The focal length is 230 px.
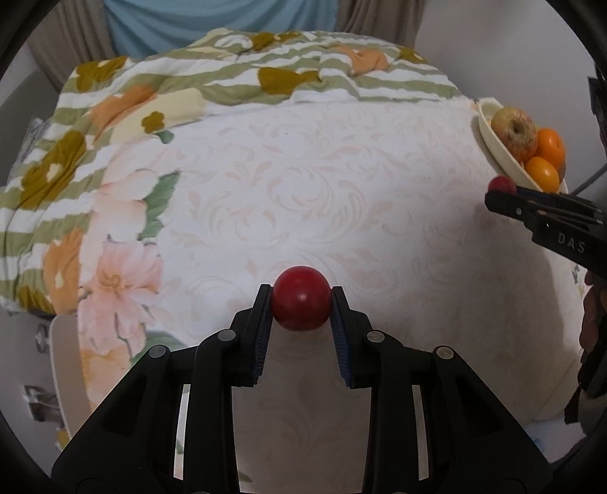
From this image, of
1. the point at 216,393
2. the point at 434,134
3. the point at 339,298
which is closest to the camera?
the point at 216,393

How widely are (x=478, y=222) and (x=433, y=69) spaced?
93.0cm

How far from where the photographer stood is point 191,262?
15.0 cm

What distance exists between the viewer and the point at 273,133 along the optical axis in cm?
20.8

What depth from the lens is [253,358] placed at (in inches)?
2.74

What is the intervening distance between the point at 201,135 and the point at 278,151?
0.086 metres

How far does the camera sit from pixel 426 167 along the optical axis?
197mm

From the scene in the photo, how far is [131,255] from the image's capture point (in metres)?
0.149

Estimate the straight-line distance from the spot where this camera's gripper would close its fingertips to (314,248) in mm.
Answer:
37

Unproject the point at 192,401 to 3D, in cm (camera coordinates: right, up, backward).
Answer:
(-2.9, -4.5, -4.5)

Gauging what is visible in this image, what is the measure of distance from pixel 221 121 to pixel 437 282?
0.818 feet

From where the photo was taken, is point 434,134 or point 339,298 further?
point 434,134

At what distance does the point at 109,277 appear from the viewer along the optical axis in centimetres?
13.9

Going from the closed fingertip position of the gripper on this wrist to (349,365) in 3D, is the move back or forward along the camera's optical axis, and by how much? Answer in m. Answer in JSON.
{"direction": "back", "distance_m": 0.065}

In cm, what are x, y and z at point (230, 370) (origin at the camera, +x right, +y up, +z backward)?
(-2.3, -4.5, -6.4)

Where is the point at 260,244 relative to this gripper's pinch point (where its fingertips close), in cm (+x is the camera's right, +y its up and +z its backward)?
(-2.8, 2.7, -2.7)

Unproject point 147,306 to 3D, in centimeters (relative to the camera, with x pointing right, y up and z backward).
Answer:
(-11.0, -5.2, -13.4)

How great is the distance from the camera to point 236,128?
212mm

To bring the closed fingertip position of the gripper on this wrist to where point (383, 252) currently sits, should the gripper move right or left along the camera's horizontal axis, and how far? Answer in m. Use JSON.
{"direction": "right", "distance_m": 0.057}

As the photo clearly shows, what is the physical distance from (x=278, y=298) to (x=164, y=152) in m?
0.196

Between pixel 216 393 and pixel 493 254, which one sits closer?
pixel 216 393

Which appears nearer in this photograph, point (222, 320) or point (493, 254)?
point (222, 320)

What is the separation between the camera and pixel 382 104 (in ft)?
0.794

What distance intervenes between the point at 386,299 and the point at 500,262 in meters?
0.127

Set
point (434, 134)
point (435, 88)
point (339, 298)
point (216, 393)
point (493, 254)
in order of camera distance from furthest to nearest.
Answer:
point (435, 88)
point (434, 134)
point (493, 254)
point (339, 298)
point (216, 393)

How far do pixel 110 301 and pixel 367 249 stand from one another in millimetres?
202

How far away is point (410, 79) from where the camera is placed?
63.2 centimetres
